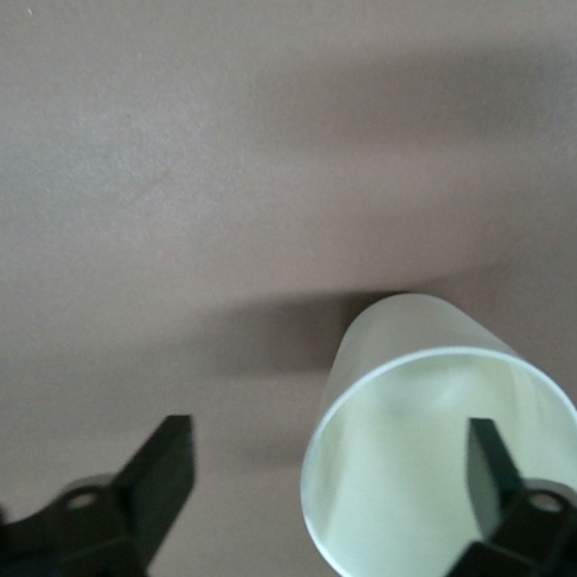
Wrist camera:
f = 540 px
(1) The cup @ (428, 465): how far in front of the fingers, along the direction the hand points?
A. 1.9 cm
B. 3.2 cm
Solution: B. 3.2 cm
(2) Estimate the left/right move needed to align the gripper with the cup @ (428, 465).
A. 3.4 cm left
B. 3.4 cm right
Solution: B. 3.4 cm right
